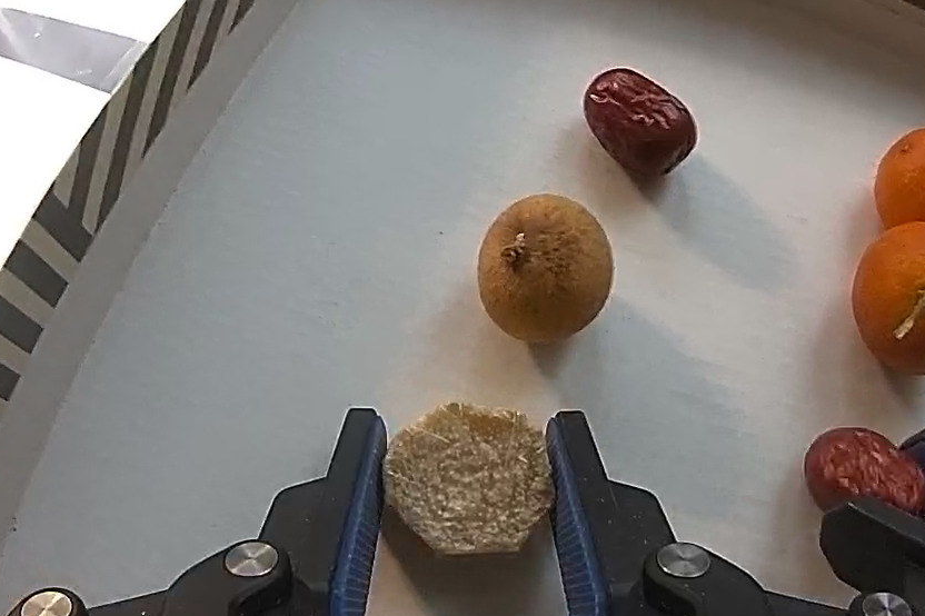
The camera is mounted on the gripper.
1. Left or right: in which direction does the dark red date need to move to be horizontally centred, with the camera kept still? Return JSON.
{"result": "left"}
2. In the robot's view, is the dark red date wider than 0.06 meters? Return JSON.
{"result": false}
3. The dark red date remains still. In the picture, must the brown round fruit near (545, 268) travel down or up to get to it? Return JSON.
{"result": "up"}
